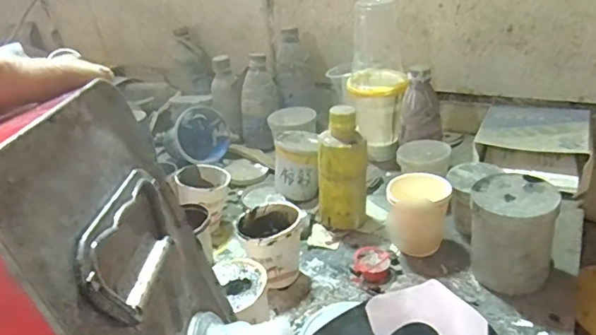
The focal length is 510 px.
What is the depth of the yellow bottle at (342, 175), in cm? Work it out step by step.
Endpoints: (342, 104), (342, 230)
Real size ≈ 16.0 cm
Size in pixels = 230 − 104 = 126 px
Depth = focal length × real size / size in pixels = 510 × 16.0 / 126 = 64.8 cm
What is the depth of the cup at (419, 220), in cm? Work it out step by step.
Endpoints: (418, 172), (418, 257)
Real size ≈ 10.2 cm
Size in pixels = 257 − 172 = 85 px
Depth = focal length × real size / size in pixels = 510 × 10.2 / 85 = 61.2 cm
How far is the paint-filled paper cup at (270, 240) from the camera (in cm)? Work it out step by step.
Endpoints: (270, 201), (270, 288)
Real size ≈ 10.3 cm
Size in pixels = 288 − 201 = 87 px
Depth = focal length × real size / size in pixels = 510 × 10.3 / 87 = 60.4 cm
